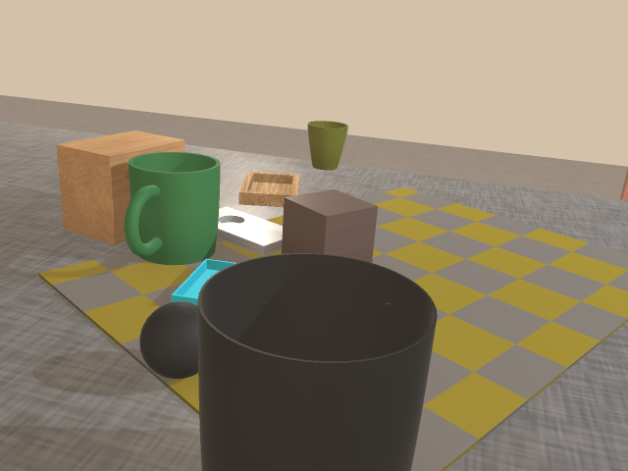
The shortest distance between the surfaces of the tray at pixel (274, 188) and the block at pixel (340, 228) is 122 millimeters.
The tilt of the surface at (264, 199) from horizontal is 89°.
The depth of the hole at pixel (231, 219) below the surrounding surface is 7 millimeters.
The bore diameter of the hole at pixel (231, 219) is 26 millimeters.
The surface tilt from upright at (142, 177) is 0°.
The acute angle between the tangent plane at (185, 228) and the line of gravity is 3°.
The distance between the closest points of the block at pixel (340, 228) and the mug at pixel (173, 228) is 55 millimeters.
